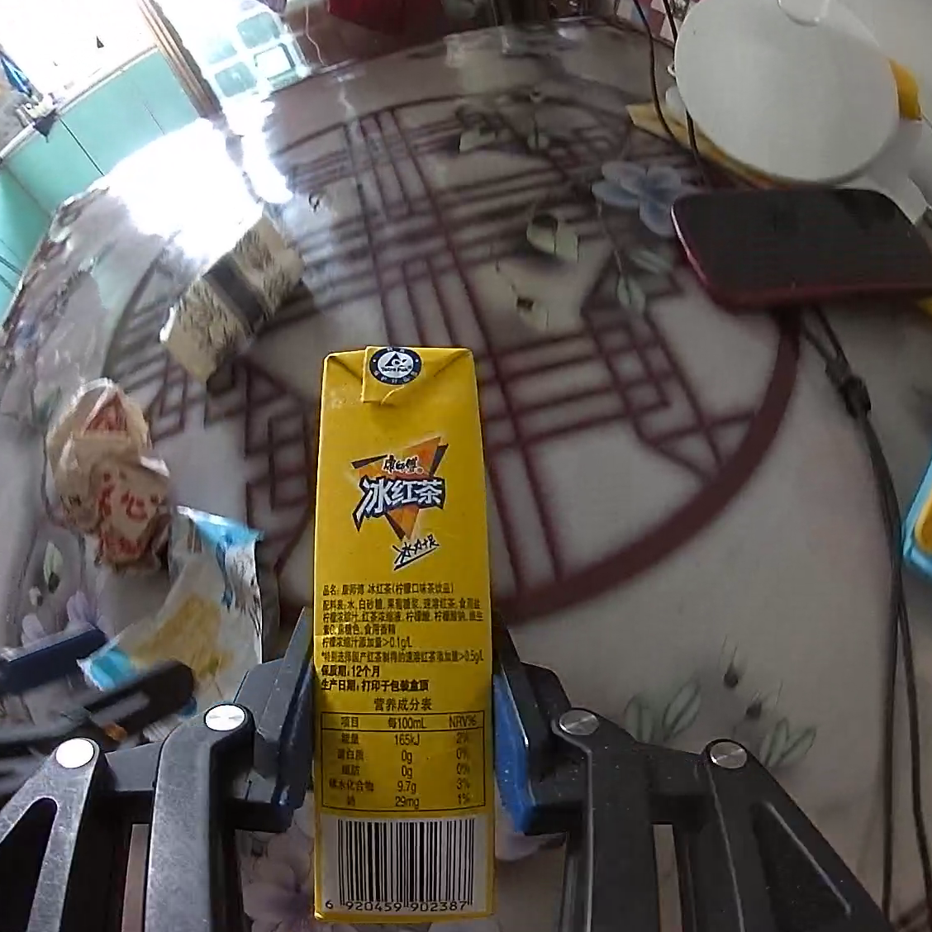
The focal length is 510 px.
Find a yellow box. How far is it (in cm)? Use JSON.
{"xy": [405, 801], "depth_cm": 8.7}
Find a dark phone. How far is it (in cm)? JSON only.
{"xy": [796, 244], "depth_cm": 17.9}
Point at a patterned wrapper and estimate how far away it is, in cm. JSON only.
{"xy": [111, 483], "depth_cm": 19.6}
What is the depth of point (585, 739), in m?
0.073
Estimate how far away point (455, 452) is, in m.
0.110
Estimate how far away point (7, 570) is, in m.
0.264
